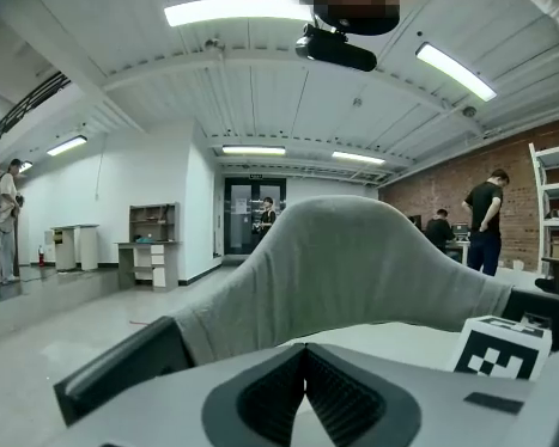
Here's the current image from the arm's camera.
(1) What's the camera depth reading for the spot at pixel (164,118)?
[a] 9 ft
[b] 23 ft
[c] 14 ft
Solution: [a]
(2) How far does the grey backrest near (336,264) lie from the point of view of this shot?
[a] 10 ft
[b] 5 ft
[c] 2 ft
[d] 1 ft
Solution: [d]
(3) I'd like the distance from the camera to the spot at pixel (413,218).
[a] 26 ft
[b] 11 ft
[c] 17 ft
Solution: [b]
